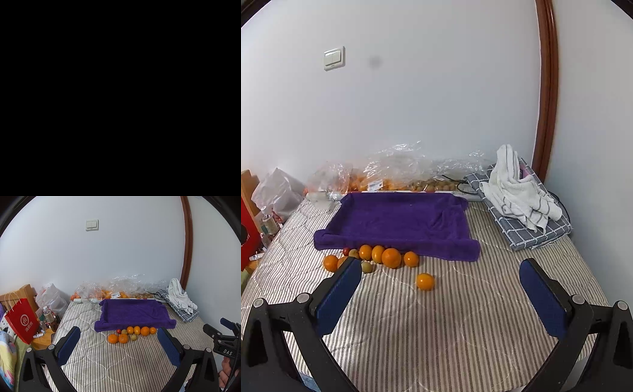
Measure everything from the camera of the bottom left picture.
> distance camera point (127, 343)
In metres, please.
approximately 0.350 m
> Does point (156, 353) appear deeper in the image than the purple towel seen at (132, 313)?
no
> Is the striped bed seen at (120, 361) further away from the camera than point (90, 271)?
no
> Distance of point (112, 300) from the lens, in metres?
approximately 0.562 m
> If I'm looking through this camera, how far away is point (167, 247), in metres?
approximately 0.580 m
